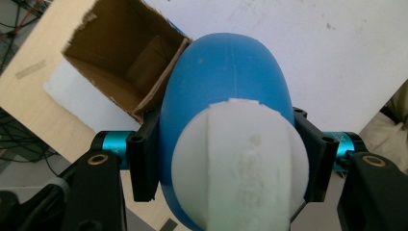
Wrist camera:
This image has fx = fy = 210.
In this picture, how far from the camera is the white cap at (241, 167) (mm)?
53 mm
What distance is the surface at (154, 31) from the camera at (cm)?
33.9 cm
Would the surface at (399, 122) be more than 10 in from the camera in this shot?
Yes
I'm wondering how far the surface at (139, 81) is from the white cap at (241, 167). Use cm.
35.0 cm
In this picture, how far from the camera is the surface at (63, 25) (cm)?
38.8 cm
